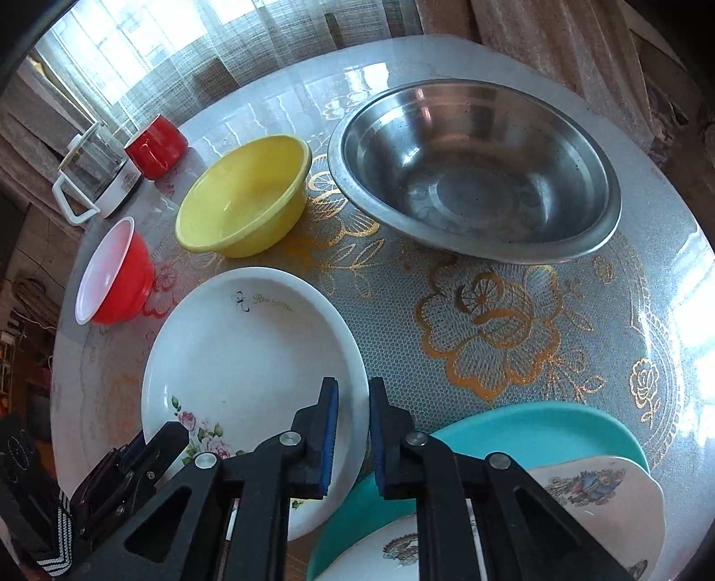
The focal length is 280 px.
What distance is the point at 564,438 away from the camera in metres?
0.094

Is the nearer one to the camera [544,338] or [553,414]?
[553,414]

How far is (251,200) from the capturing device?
0.688 feet

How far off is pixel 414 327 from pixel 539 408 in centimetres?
7.7

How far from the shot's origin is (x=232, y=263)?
19.3 cm

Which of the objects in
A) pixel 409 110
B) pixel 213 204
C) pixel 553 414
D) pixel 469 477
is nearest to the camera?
pixel 469 477

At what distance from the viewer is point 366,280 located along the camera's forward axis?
159mm

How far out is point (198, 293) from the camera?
15.4cm

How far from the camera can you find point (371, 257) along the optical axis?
6.44 inches

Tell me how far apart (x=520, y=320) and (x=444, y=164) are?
0.127 metres

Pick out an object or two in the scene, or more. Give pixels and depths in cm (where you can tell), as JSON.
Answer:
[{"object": "patterned plate", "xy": [599, 491]}, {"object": "steel bowl", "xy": [473, 178], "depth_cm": 16.8}, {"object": "teal plate", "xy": [536, 428], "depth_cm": 9.8}]

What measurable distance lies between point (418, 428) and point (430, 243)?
86 mm

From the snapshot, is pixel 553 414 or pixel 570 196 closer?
pixel 553 414

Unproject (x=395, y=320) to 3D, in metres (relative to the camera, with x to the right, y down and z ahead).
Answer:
(0.023, 0.005, 0.146)

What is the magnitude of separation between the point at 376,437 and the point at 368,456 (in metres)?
0.050

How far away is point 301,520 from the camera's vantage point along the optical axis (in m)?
0.098

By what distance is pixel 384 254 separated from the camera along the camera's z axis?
162 millimetres

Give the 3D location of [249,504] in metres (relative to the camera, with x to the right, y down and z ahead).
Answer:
(-0.023, 0.044, 0.048)
